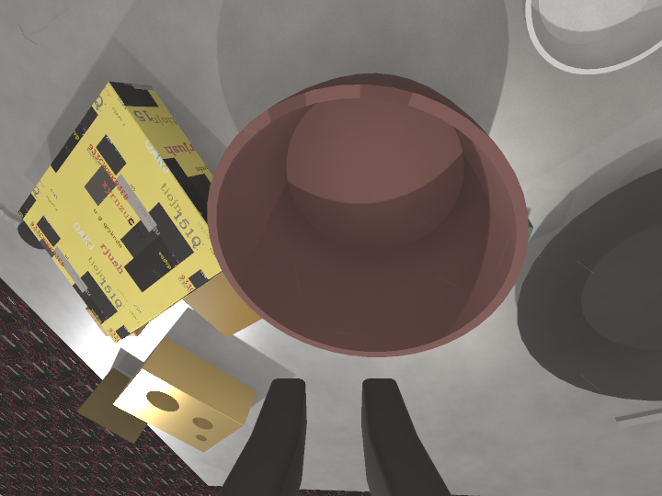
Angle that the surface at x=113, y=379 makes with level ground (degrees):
73 degrees
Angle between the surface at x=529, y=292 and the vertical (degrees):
77 degrees
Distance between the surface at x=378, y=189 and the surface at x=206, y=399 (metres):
0.266 meters
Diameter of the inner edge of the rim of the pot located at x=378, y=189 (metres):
0.128 meters
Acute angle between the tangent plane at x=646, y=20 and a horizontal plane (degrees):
54 degrees
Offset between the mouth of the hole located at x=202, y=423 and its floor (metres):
0.006 meters
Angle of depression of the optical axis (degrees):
54 degrees
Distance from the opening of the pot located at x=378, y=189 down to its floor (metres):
0.084 meters
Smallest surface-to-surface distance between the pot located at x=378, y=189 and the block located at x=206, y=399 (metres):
0.200 meters
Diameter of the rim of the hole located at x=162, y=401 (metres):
0.034 meters
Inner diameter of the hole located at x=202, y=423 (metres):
0.022 meters
